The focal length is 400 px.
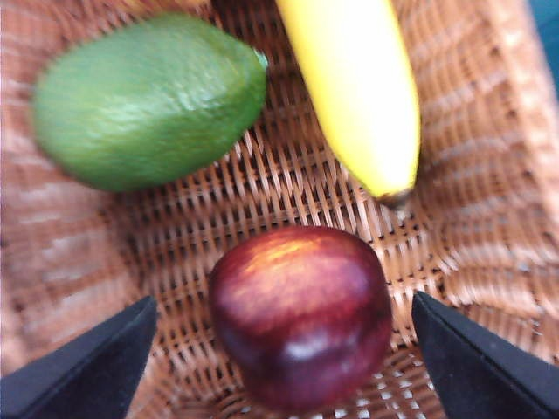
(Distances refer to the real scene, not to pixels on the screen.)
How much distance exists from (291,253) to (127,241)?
0.086m

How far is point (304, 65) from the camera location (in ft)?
0.491

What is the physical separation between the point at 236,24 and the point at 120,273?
0.397 feet

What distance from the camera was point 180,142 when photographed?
0.138m

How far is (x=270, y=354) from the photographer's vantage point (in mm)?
125

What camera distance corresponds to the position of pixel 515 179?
5.23 inches

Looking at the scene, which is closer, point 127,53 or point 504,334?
point 127,53

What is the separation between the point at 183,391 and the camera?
0.185 m

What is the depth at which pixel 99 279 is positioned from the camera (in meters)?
0.162

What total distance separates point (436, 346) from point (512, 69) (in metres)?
0.089

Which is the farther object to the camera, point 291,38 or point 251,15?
point 251,15

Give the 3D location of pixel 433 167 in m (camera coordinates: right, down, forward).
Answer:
(0.061, -0.018, 0.165)

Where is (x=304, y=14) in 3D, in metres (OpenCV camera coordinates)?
(0.006, -0.070, 0.142)

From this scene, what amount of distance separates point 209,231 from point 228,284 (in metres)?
0.056

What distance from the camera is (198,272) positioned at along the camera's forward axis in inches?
7.26

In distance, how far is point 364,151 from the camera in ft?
0.462

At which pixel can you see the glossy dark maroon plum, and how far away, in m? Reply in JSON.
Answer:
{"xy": [301, 317], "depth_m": 0.124}

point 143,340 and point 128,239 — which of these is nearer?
point 143,340
